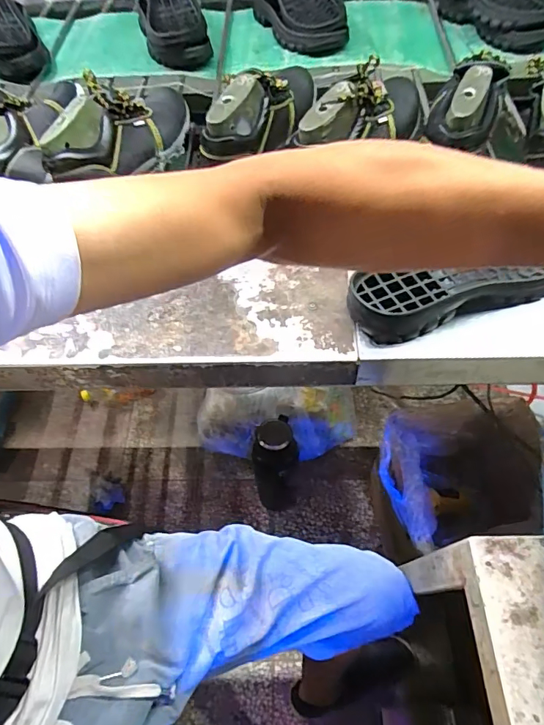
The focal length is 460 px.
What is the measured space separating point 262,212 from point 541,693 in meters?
0.411

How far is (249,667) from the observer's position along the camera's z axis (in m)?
0.894

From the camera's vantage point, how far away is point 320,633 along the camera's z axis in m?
0.516

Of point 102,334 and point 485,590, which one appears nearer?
point 485,590

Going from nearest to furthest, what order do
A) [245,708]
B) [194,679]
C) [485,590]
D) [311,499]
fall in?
[485,590] < [194,679] < [245,708] < [311,499]

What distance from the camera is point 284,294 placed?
1.720 feet

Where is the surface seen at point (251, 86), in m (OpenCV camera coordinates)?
(-0.027, -0.355, 0.630)

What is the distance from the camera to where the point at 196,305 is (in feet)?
1.702

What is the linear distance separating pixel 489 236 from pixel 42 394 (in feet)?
4.224

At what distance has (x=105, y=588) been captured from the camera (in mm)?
457

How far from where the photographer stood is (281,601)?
19.86 inches

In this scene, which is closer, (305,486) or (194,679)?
(194,679)

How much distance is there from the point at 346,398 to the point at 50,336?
0.774 meters

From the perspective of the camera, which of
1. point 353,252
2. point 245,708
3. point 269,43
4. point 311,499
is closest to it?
point 353,252

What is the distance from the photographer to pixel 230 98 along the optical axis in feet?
2.024

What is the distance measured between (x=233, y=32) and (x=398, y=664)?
137.7 cm

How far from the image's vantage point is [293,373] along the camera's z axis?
489 millimetres

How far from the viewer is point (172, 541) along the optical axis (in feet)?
1.756

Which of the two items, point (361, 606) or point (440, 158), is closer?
point (440, 158)

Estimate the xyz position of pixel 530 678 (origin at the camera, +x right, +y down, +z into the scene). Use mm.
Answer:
(203, 249, 348)

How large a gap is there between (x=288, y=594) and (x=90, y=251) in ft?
1.448

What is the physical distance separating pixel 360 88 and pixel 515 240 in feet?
1.381

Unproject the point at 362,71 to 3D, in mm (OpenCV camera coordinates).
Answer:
(112, -358, 608)
